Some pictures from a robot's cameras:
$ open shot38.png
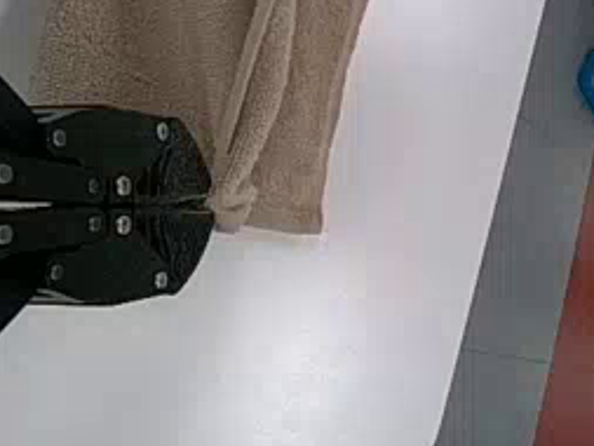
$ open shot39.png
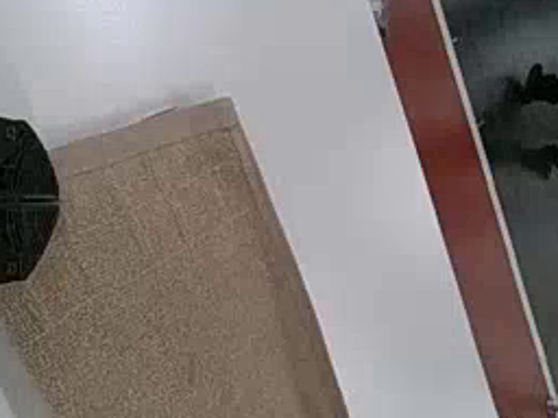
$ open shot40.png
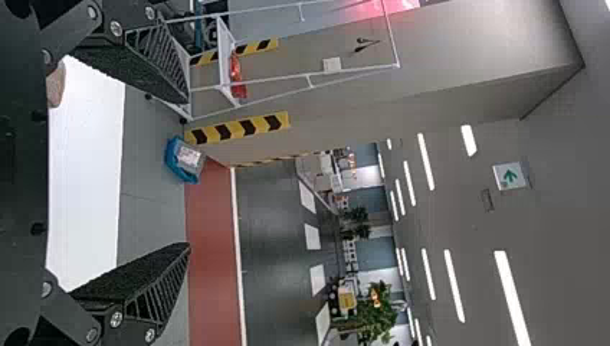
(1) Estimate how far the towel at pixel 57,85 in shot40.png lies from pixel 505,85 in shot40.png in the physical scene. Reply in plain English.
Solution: 241.6 cm
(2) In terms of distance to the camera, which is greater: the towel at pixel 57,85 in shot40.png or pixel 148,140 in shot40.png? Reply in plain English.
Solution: Pixel 148,140 in shot40.png is the farther one.
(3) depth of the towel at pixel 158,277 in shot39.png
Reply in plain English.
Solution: 24.3 cm.
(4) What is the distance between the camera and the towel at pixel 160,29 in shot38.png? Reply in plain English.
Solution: About 26.5 cm.
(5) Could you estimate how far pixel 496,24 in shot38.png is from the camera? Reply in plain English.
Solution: I'd say 41.5 cm.
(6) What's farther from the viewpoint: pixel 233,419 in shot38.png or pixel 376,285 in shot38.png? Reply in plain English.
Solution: Pixel 376,285 in shot38.png, I'd say.
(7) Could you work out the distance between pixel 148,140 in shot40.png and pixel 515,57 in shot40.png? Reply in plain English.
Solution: Roughly 238.5 cm.
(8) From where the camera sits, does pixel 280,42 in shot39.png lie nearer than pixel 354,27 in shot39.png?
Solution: Yes
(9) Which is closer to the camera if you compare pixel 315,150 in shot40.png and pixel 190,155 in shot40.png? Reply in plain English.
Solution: Pixel 190,155 in shot40.png, it seems.
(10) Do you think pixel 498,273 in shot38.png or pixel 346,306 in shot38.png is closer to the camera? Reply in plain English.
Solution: Pixel 346,306 in shot38.png is nearer.
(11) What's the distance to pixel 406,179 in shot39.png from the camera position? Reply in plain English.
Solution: Approximately 46.4 cm.
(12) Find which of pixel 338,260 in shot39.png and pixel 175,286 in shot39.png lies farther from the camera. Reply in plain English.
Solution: Pixel 338,260 in shot39.png, I'd say.
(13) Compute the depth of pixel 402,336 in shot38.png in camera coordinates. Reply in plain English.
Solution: Close to 38.7 cm.
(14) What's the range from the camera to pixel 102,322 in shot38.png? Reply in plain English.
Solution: Roughly 28.2 cm from the viewpoint.
